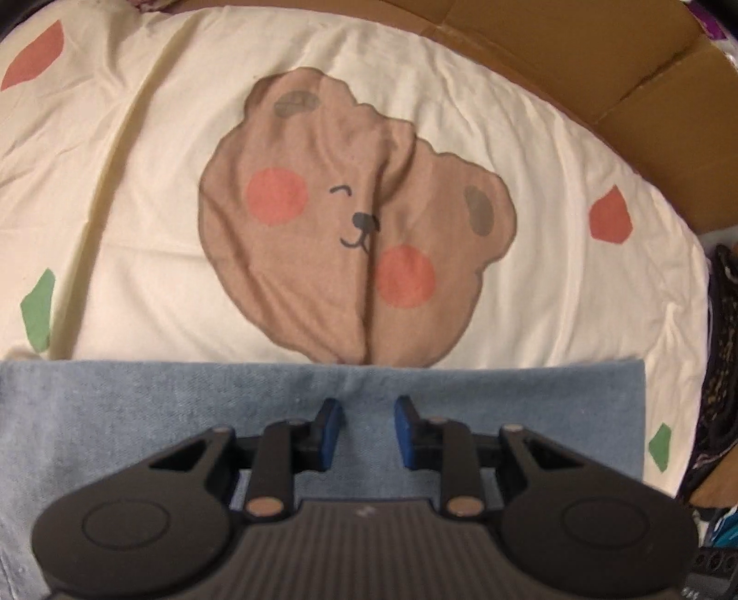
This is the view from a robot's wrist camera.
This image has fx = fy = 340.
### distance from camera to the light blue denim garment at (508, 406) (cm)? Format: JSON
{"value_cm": 17}

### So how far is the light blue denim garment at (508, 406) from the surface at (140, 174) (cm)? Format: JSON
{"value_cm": 27}

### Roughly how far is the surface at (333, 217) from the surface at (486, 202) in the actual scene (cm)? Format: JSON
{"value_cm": 11}

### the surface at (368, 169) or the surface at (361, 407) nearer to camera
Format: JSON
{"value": "surface at (361, 407)"}

